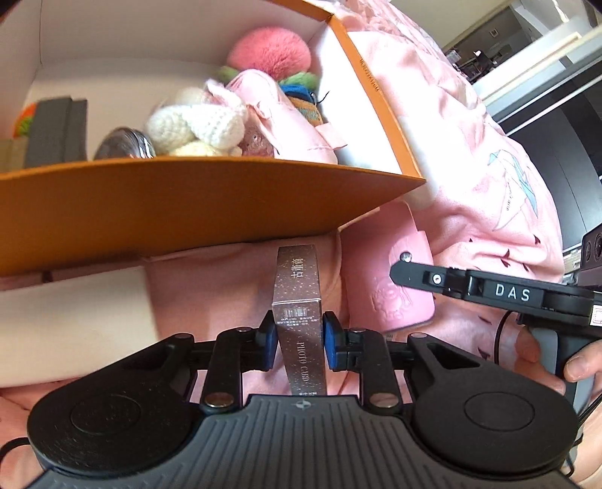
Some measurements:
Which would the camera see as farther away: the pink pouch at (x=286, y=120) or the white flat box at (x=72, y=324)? The pink pouch
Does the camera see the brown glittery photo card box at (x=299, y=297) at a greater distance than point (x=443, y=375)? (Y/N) Y
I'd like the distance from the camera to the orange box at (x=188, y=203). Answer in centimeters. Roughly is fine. 12 centimeters
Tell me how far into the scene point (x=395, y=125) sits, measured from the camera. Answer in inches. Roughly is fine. 8 inches
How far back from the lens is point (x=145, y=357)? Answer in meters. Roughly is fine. 0.08 meters
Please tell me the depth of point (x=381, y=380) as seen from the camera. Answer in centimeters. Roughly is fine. 7 centimeters
